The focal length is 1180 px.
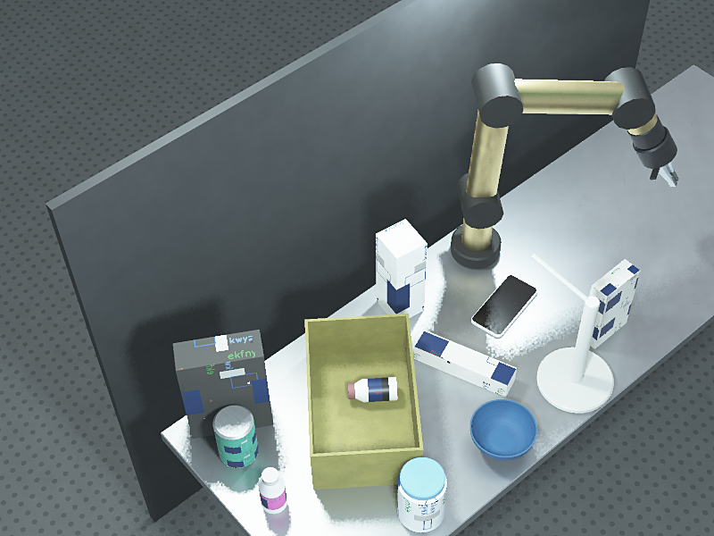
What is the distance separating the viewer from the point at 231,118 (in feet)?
6.892

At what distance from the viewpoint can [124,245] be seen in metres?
2.113

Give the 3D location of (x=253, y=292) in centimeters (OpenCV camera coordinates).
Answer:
(-21.7, 5.2, 248.9)

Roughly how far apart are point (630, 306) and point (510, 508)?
0.697 m

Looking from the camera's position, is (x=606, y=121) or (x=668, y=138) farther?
(x=606, y=121)

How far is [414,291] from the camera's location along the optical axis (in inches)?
92.41

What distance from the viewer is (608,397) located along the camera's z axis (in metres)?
2.265

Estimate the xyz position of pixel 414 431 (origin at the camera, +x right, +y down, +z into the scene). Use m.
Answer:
(0.108, 0.304, 2.204)

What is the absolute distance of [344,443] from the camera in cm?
222.3

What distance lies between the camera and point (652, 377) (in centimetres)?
302.9

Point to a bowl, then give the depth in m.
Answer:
[503,429], 2.234 m

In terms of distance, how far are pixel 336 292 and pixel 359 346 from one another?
40.7 centimetres

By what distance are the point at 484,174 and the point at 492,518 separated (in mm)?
922

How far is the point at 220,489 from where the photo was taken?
217.1cm

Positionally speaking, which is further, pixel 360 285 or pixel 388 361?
pixel 360 285

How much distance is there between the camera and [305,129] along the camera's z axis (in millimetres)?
2266

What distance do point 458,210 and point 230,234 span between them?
757 mm
